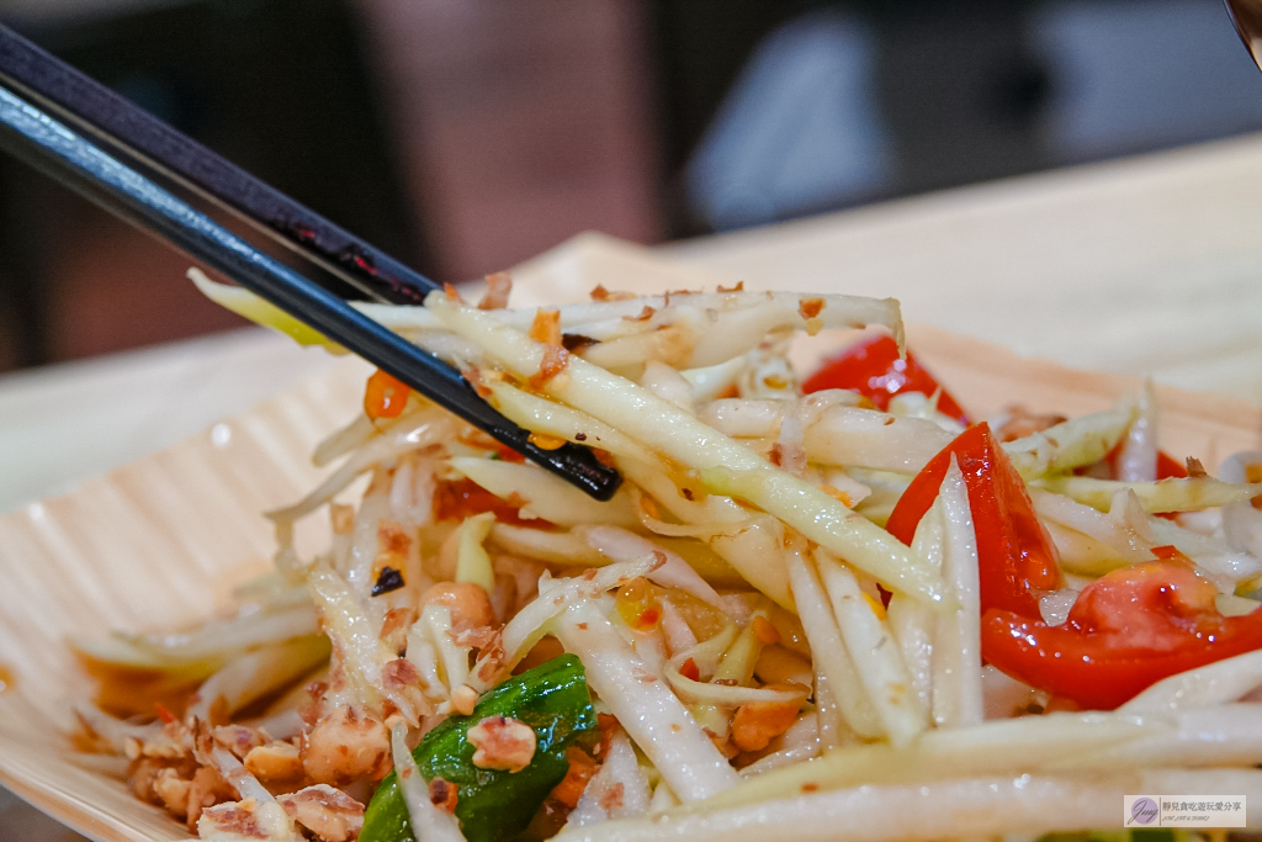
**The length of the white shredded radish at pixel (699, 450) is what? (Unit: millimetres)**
72

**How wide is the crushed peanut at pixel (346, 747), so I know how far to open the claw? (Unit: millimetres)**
9

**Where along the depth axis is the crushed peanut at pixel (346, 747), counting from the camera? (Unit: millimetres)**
158

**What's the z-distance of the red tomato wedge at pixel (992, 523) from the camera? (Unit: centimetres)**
15

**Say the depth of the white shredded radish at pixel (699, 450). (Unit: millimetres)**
153

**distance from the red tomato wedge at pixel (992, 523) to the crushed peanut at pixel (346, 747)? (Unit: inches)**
3

